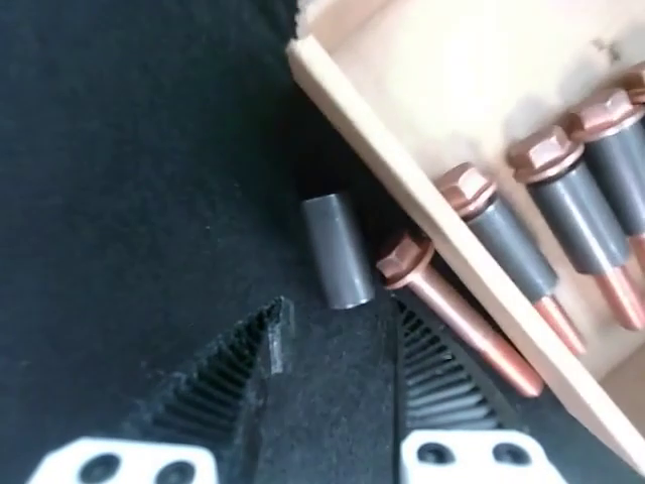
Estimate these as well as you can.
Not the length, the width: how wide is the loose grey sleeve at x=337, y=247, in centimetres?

1.5 centimetres.

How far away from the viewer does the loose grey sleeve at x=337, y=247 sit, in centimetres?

13.8 centimetres.

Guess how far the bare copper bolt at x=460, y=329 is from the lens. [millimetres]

153 millimetres.

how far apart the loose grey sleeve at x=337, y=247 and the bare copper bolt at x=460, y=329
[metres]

0.052 metres.

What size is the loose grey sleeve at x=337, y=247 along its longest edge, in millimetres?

35 millimetres.

